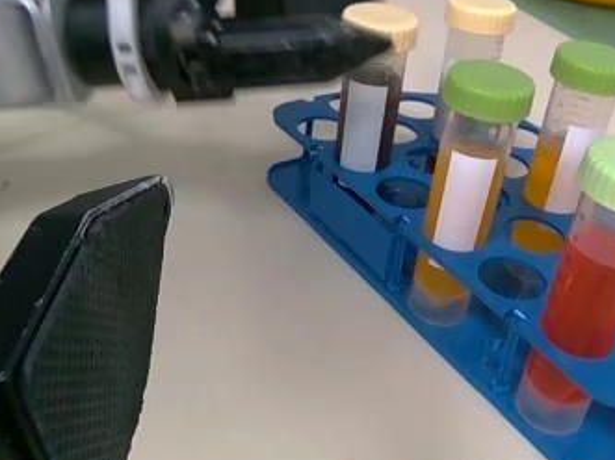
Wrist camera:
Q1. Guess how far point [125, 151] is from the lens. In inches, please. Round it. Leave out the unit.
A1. 17

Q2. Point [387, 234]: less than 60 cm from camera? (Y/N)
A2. Y

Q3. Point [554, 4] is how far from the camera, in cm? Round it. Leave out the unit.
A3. 76

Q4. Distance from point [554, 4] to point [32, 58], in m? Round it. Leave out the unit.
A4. 0.60

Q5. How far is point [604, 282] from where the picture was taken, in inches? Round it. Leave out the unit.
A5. 10

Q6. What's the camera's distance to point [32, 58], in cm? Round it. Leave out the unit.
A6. 33

